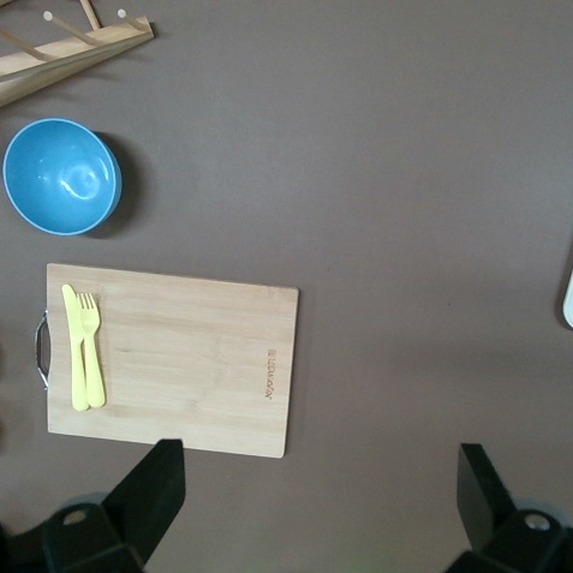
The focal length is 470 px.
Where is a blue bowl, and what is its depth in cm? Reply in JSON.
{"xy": [63, 180], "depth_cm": 58.3}
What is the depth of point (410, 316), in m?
0.63
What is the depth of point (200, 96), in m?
0.58
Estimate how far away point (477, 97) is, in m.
0.58
